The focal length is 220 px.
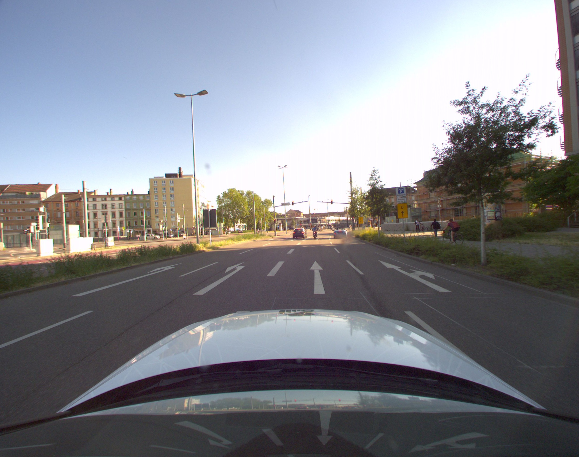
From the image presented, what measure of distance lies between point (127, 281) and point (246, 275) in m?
3.67

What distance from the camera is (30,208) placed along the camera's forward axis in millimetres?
77996

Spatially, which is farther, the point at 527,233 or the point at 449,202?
the point at 527,233

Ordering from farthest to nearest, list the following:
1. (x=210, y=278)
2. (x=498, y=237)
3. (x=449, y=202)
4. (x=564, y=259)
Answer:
(x=498, y=237), (x=449, y=202), (x=210, y=278), (x=564, y=259)

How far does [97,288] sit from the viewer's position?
601 cm

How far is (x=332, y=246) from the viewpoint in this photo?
1645cm

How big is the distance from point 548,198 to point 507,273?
83.7 ft

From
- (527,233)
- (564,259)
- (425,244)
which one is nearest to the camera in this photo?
(564,259)

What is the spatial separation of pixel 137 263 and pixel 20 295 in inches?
186

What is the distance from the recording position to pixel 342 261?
961 cm

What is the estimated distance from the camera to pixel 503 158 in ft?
20.4

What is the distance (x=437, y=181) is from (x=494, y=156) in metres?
1.74

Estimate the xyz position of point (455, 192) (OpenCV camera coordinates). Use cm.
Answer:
(541, -114, 724)

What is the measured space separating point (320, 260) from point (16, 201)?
121 m

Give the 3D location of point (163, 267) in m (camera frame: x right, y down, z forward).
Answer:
(-5.57, 1.68, 9.24)

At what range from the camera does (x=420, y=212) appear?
45.2 meters

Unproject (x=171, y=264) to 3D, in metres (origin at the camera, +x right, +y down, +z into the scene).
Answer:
(-5.55, 1.70, 9.86)

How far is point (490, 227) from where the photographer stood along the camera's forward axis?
13589 mm

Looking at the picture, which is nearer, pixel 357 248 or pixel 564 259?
pixel 564 259

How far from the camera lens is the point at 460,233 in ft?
41.9

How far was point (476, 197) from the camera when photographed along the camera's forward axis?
6997 mm

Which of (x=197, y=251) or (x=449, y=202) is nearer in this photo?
(x=449, y=202)

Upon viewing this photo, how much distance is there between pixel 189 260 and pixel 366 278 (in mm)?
8814
